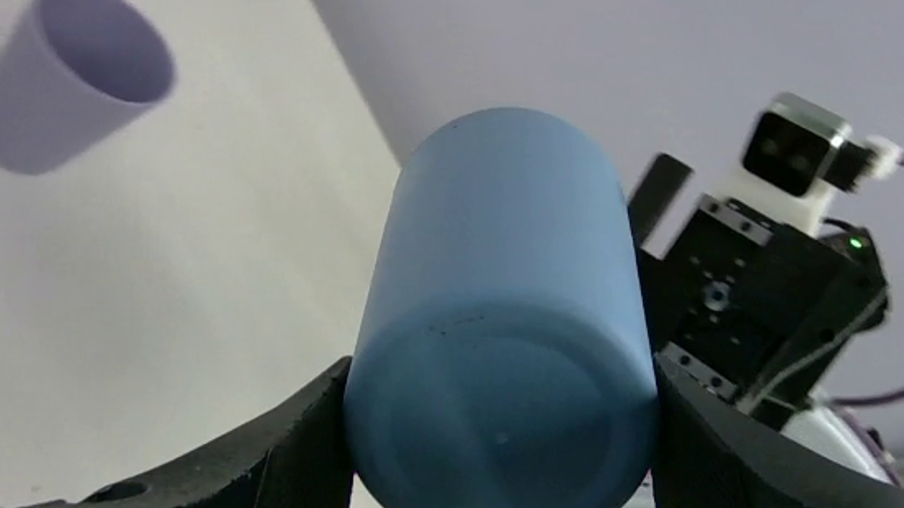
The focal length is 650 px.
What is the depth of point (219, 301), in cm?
55.2
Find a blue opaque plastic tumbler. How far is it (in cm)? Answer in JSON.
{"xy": [503, 401], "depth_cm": 11.3}
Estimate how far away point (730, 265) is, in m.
0.35
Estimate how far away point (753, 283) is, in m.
0.33
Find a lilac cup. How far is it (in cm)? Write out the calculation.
Position in the image: (115, 56)
Edges: (23, 173), (126, 1)
Size in the image = sqrt((126 - 23)**2 + (173 - 1)**2) = 200 px
Physical size ~ 14.1 cm
Distance from the camera = focal length * physical size / size in the image = 650 * 14.1 / 200 = 45.8 cm
